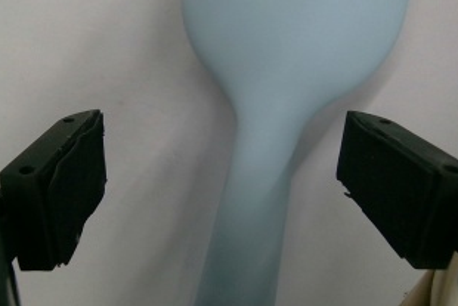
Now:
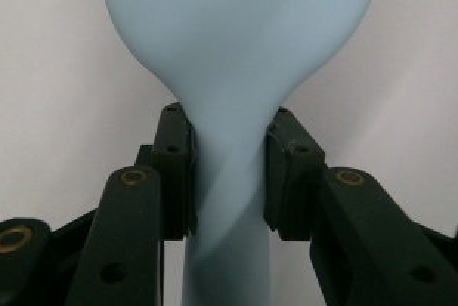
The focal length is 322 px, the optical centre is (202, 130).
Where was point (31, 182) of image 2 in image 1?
[0, 91]
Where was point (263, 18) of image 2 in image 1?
out of view
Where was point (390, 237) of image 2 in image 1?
on the gripper
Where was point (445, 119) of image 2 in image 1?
out of view
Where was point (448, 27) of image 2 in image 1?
out of view
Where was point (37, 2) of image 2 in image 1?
out of view
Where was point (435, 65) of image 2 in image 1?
out of view
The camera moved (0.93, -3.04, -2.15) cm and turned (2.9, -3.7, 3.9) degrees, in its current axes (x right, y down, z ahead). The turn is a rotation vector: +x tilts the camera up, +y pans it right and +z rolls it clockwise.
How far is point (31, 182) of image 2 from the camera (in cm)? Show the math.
Same point in image 1: (0, 91)
Lens distortion: small
Without the rotation = (0, 91) rotated by (-2.9, 3.7, -3.9) degrees = (27, 121)
Disparity in y = 121 - 182 = -61 px
Pixels from centre = 121 - 130 = -9 px
Depth = (focal length · move down - pixels from centre · move ahead) / disparity = (322 · (-3.04) - (-9) · (-2.15)) / (-61) = (-978.88 - 19.35) / (-61) = -998.23 / (-61) = 16.4 cm
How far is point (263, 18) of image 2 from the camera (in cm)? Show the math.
Same point in image 1: out of view, so can't triangulate
Depth ≈ 7.3 cm
